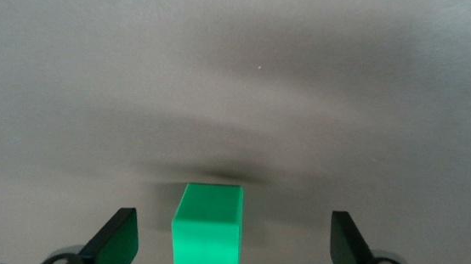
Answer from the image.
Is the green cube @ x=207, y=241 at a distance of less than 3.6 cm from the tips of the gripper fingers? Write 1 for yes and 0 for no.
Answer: 1
